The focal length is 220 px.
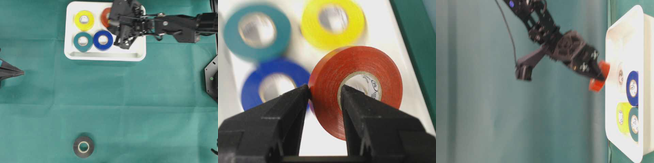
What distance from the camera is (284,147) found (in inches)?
4.52

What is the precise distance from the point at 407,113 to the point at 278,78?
14.2cm

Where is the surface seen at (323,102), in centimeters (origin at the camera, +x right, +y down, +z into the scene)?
(-0.1, 1.2, 14.4)

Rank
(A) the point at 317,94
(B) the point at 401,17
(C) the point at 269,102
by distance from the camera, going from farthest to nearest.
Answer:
(B) the point at 401,17
(A) the point at 317,94
(C) the point at 269,102

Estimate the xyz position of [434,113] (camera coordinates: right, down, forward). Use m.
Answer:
(0.129, 0.034, 0.262)

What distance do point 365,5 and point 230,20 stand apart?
0.153 metres

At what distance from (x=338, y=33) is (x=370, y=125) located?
0.593 feet

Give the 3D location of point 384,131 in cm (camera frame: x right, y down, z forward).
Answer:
(2.1, 1.7, 7.9)

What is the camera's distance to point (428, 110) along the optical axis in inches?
10.32

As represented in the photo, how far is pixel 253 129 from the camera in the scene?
8.1 centimetres

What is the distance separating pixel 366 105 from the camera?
106 millimetres

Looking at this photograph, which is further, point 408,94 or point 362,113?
point 408,94

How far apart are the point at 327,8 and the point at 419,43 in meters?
0.122

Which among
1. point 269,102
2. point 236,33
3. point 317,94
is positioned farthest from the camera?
point 236,33

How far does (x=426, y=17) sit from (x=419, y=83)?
8.9 centimetres

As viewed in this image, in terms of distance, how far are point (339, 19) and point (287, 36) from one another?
0.229 feet

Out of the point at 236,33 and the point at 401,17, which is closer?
the point at 236,33

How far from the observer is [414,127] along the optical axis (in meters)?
0.081

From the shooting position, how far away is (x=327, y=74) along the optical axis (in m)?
0.141

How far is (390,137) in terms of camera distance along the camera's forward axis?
0.256 feet

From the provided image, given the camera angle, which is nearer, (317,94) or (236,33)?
(317,94)

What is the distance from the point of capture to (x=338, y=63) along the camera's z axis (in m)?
0.143

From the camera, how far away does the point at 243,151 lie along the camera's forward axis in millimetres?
78
